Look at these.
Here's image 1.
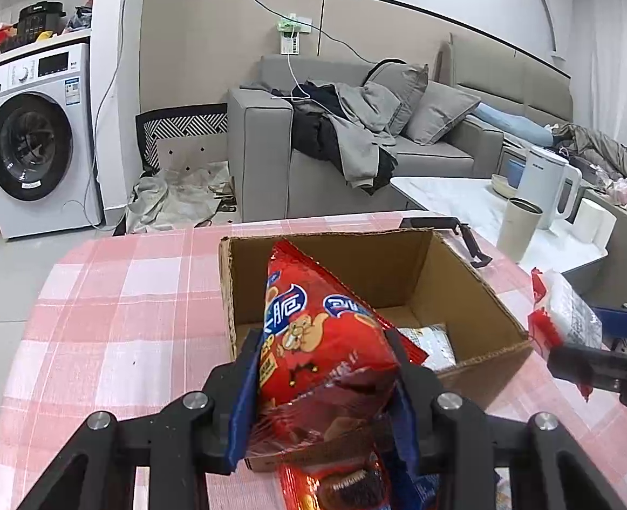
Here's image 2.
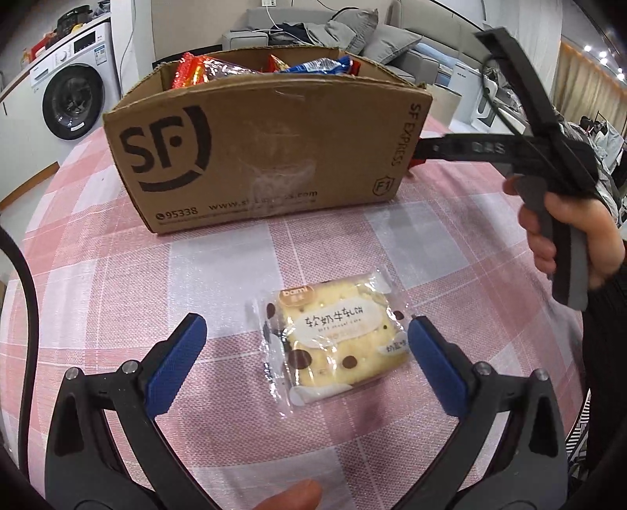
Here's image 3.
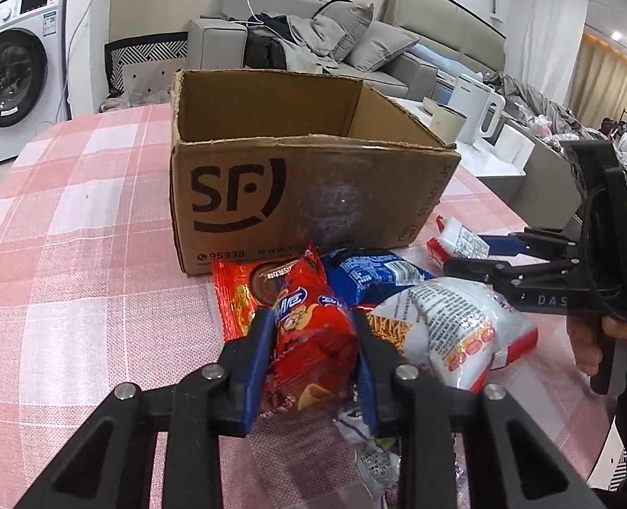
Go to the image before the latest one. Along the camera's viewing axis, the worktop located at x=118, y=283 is 16 centimetres out.
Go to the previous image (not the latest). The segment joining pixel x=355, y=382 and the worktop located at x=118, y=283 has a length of 20 centimetres.
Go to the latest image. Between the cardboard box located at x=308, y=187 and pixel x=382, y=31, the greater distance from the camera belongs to pixel x=382, y=31.
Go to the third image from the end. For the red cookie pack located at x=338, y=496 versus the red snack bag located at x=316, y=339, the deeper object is the red cookie pack.
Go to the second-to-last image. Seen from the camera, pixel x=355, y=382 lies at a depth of 12 centimetres.
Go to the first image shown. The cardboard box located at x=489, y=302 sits 30 centimetres from the camera.
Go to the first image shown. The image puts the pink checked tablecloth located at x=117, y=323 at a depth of 39 centimetres.
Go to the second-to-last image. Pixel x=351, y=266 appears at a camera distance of 19 centimetres.
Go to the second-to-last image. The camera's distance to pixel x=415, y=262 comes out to 19 centimetres.
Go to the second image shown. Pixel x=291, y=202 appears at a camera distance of 20 centimetres.
